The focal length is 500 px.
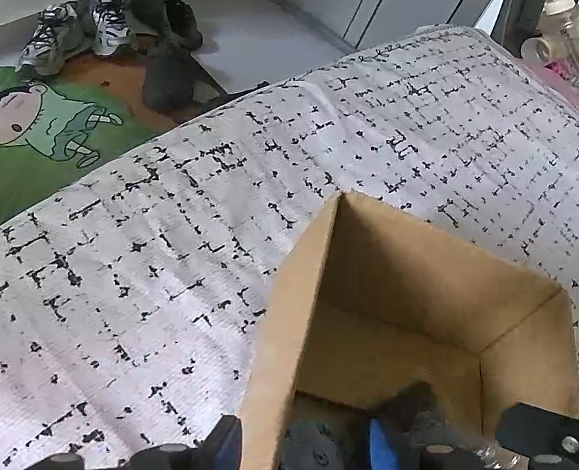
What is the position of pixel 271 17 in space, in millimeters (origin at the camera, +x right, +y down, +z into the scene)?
(-60, -692, 1475)

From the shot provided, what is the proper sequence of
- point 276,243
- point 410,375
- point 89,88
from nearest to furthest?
point 410,375
point 276,243
point 89,88

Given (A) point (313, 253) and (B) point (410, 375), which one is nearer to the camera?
(A) point (313, 253)

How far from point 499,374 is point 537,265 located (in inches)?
6.19

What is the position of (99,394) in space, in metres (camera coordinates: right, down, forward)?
(-0.102, 0.082, 0.241)

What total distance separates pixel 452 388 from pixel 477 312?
0.053m

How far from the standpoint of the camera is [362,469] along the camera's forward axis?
23.5cm

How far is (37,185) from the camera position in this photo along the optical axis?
83.8 cm

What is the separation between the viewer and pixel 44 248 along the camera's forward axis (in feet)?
0.889

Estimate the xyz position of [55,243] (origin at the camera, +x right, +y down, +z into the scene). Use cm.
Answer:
(-14.0, 0.1, 27.6)

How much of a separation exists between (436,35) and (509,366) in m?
0.515

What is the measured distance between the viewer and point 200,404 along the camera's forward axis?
0.850 feet

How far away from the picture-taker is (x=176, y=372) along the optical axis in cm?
26.5

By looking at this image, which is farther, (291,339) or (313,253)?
(313,253)

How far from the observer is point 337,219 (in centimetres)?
26.8

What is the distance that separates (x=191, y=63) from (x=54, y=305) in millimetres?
992

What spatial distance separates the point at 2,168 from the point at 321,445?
859mm

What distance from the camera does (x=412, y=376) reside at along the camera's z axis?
11.77 inches

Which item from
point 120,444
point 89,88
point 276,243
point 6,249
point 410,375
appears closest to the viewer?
point 120,444

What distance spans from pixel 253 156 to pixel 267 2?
4.486ft

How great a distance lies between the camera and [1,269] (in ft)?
0.831

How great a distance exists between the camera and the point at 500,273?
0.874 feet

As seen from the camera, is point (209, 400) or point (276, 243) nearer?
point (209, 400)
